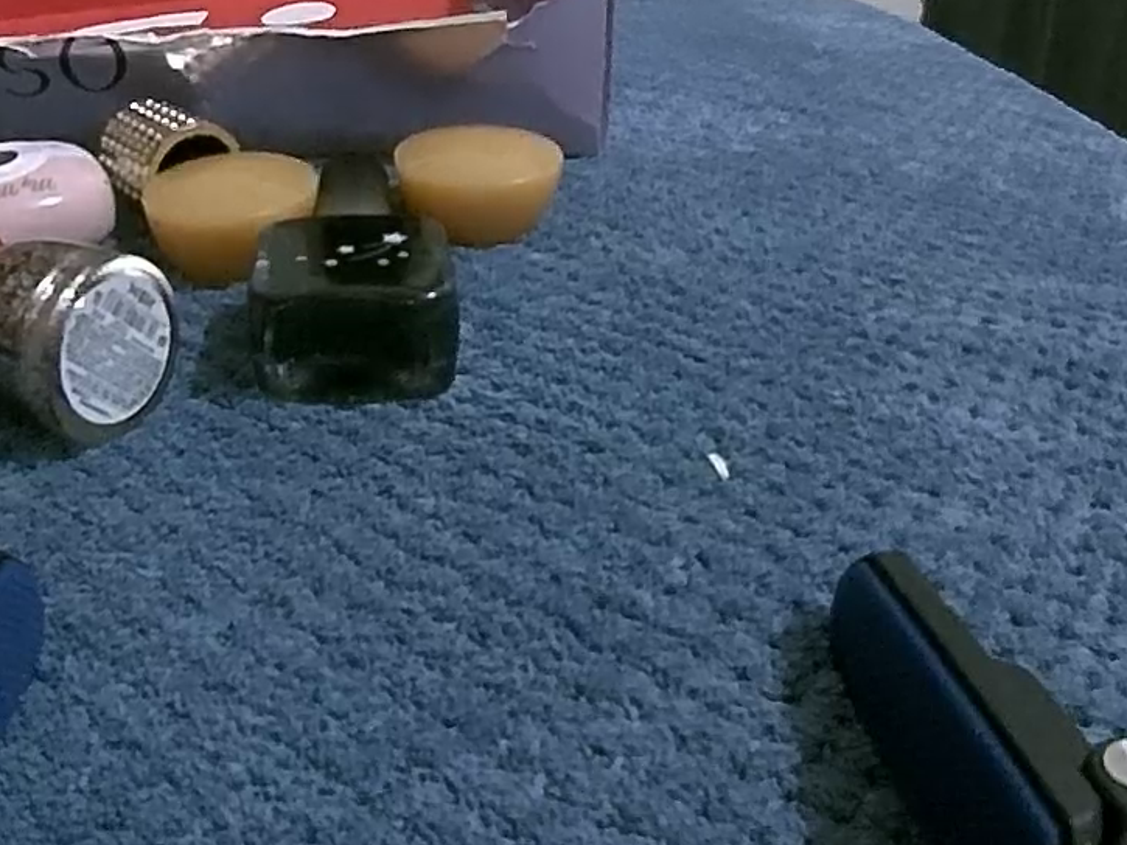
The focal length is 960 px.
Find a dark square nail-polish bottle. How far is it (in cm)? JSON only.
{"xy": [350, 288], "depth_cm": 14.9}
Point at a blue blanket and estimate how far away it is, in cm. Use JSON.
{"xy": [436, 834], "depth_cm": 8.7}
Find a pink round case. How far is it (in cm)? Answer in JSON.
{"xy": [39, 190], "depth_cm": 18.3}
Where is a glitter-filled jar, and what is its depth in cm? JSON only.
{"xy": [73, 330], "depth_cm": 13.6}
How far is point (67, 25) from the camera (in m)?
0.400
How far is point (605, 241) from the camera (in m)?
0.209
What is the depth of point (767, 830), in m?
0.085
